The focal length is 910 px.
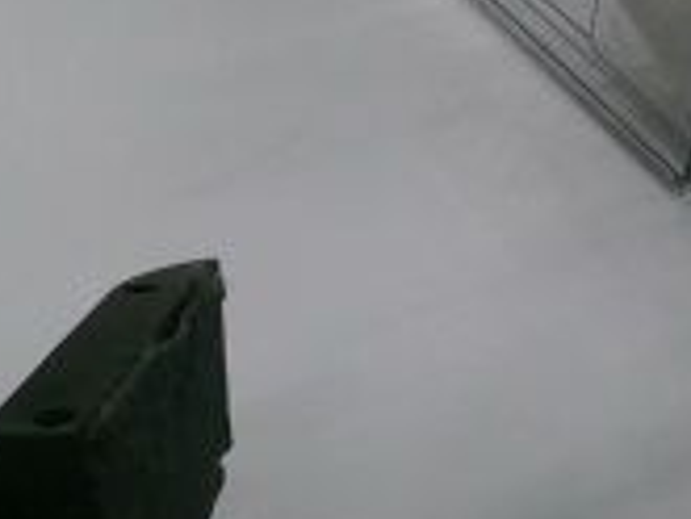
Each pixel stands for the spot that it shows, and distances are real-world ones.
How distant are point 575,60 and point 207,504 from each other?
0.149m

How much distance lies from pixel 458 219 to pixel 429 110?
3.5cm

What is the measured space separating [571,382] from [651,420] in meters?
0.014

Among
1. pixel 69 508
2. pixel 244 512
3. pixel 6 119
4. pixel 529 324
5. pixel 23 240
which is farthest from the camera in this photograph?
pixel 6 119

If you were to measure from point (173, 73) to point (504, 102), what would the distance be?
7.6cm

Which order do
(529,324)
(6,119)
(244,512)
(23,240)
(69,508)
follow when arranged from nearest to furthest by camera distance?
(69,508), (244,512), (529,324), (23,240), (6,119)

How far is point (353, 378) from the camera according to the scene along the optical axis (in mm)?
148

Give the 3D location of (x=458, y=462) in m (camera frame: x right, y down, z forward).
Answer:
(0.017, 0.031, 0.136)

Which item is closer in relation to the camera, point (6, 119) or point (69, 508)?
point (69, 508)

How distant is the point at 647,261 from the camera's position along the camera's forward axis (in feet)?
0.535

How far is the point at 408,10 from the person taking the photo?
22.7cm

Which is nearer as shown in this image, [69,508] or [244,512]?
[69,508]

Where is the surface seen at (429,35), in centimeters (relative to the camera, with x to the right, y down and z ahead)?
(2.1, -5.4, 21.8)

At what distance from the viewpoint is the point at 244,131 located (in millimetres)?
195

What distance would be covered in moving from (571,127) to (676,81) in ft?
0.095

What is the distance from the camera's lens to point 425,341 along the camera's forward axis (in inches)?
6.02

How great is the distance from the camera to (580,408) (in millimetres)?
142

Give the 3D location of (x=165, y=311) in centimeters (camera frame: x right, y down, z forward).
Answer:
(-1.6, 0.5, 8.5)

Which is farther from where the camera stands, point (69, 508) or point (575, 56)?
point (575, 56)

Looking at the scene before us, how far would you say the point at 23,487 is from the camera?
0.067m

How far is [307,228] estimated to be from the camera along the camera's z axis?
174 millimetres

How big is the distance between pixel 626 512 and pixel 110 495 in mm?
86

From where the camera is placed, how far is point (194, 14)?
22.9cm
